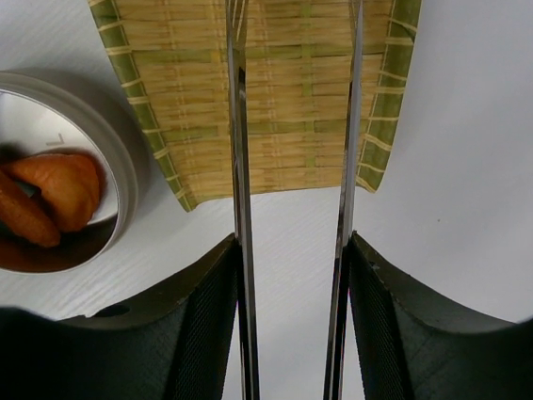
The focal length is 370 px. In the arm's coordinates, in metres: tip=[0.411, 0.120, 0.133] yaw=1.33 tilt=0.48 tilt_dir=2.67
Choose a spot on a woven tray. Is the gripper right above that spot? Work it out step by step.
Woven tray: pixel (157, 9)
Going straight down, the gripper lands at: (276, 163)
Gap right in the image ≈ -0.063 m
Gap up in the image ≈ 0.088 m
Image right, in the arm's axes = (cos(yaw), sin(yaw)) = (cos(1.33), sin(1.33)) = (0.238, 0.971)
Image up, in the arm's axes = (-sin(yaw), cos(yaw)) = (-0.971, 0.238)
Move = gap right × image right + gap up × image up = -0.063 × (0.238, 0.971) + 0.088 × (-0.971, 0.238) = (-0.100, -0.040) m
New position = tip + move = (0.411, 0.120) + (-0.100, -0.040) = (0.311, 0.080) m
Length of the move = √((-0.100)² + (-0.040)²) = 0.108 m
Lined up (within 0.02 m)? 0.108 ≥ 0.02, so no
